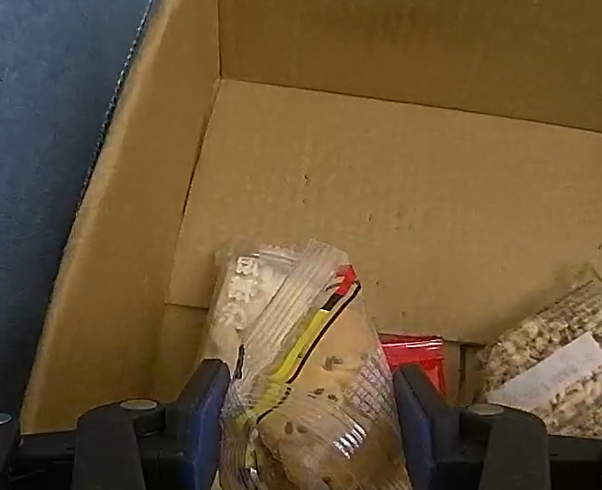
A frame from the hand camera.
1. What distance is the open cardboard box near 477,34 from the camera at (millimetres)?
Its depth is about 303mm.
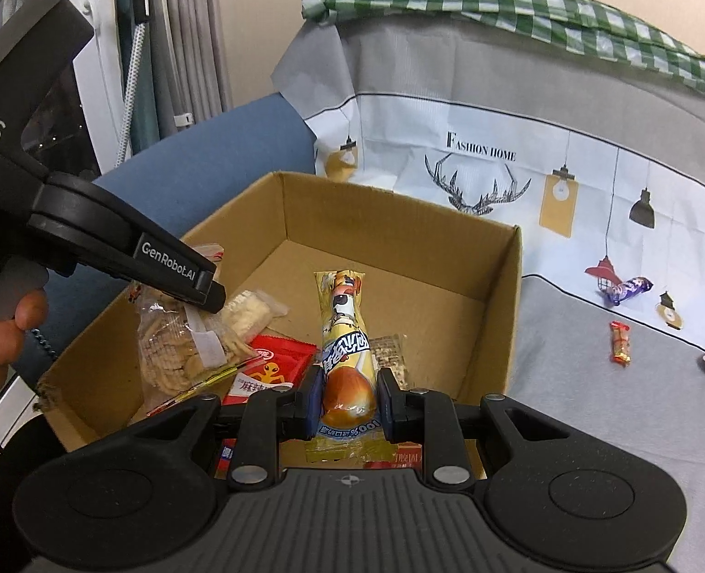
2. What distance is the surface at 490,199 from the camera at (millimetres)?
Its depth is about 537mm.
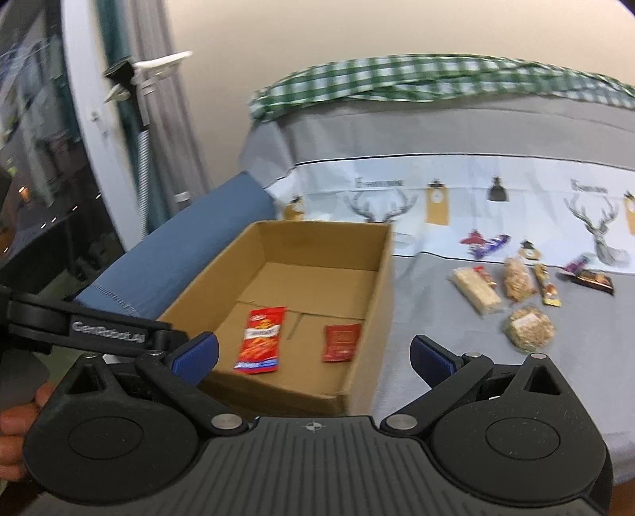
3. What distance is the small dark red packet near 341,342 from the camera at (millimetres)?
Its depth is about 413mm.
